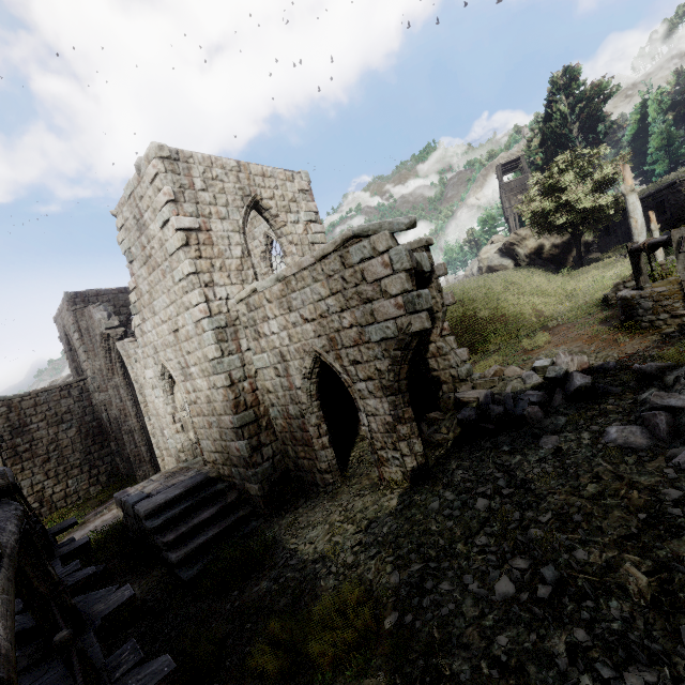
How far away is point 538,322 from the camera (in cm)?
1423

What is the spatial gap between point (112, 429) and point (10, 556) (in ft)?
58.6

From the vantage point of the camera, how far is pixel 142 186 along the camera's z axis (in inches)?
409

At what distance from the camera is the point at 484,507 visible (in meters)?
5.65

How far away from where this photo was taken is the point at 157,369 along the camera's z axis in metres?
12.8

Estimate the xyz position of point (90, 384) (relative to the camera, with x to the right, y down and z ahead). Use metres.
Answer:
(-13.95, 2.34, 18.95)

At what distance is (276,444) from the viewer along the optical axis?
417 inches

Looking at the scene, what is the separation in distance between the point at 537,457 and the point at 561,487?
94 centimetres

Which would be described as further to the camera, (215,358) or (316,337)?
(215,358)

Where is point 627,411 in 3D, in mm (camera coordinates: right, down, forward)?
(5049, 1222, 6062)

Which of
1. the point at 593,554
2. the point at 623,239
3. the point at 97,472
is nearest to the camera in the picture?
the point at 593,554

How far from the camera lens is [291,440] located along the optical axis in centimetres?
1020

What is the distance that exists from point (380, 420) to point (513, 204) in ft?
136

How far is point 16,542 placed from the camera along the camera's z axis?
3.82 metres

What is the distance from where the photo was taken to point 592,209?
2044 centimetres

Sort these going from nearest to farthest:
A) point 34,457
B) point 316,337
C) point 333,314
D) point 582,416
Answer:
1. point 582,416
2. point 333,314
3. point 316,337
4. point 34,457

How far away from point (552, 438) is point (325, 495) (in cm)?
571

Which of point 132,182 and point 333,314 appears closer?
point 333,314

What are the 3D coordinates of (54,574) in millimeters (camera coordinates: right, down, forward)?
(-4270, 3430, 5070)

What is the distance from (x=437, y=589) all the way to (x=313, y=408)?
5.35 meters

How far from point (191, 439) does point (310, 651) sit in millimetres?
10403

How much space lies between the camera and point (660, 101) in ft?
120
